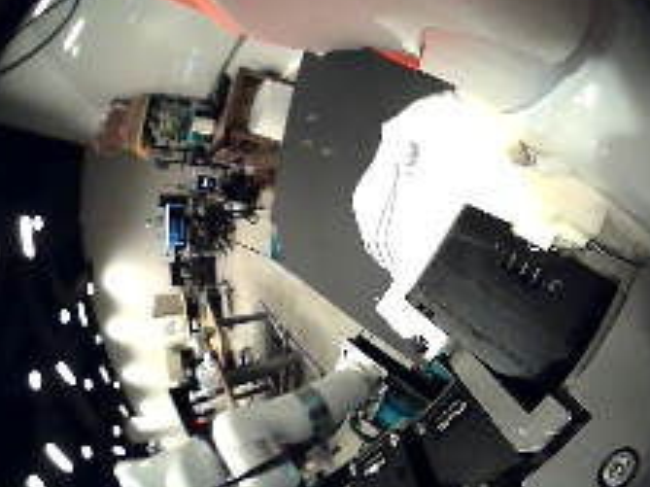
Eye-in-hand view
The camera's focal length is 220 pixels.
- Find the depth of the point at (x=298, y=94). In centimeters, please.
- 54.7 centimeters
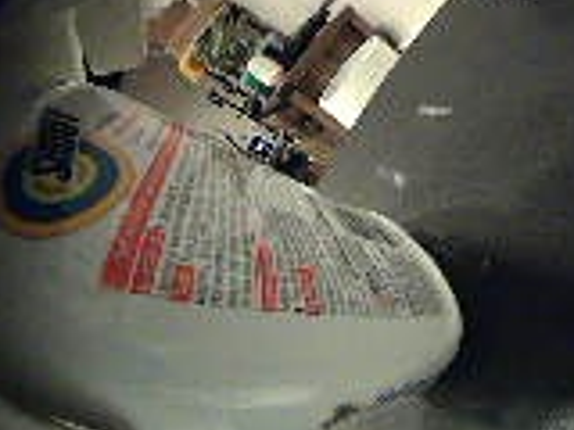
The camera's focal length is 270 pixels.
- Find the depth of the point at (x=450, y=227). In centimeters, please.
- 12.2 centimeters
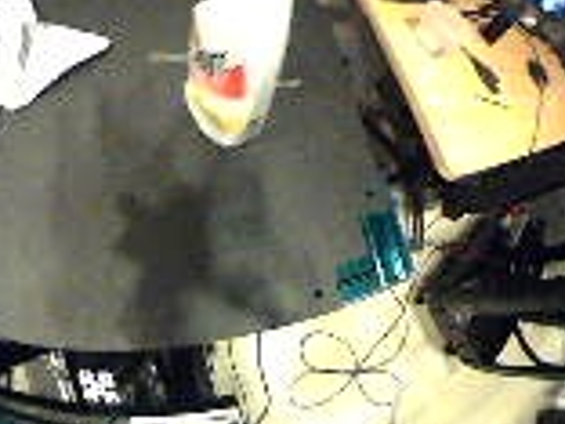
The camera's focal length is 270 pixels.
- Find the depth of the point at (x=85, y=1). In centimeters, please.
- 27.0 centimeters
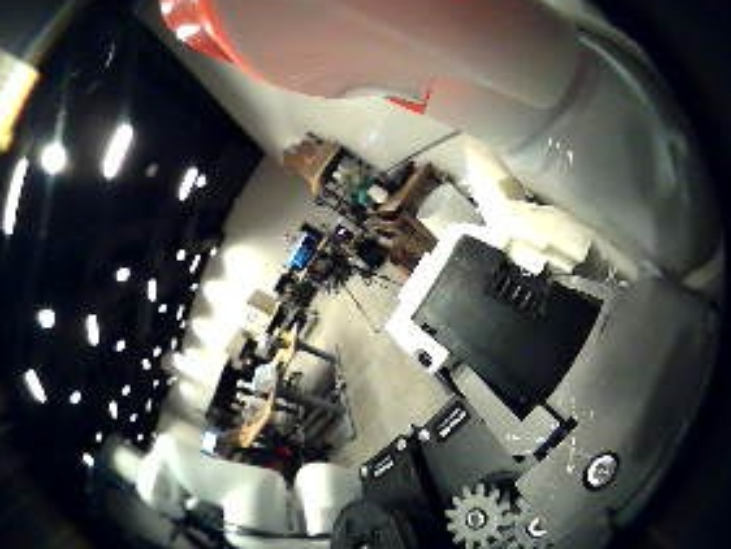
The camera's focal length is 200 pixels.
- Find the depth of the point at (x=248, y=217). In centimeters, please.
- 536.1 centimeters
